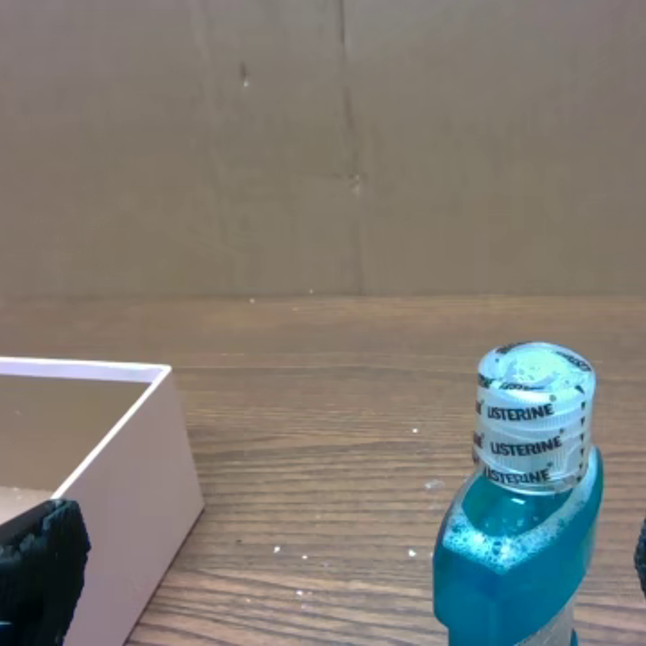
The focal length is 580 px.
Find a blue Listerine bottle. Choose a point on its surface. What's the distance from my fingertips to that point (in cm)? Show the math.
Where the fingertips would meet: pixel (352, 534), depth: about 9.5 cm
Blue Listerine bottle: pixel (521, 523), depth: about 15.5 cm
Ahead = object depth - fingertip depth = 15.5 - 9.5 = 6.0 cm
Right of the fingertips: about 4.5 cm
Down from the fingertips: about 1.9 cm
Straight-line distance = sqrt(ahead^2 + right^2 + down^2) = sqrt(6.0^2 + 4.5^2 + 1.9^2) = 7.7 cm
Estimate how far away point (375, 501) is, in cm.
35.7
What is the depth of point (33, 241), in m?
0.67
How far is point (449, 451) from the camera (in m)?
0.39
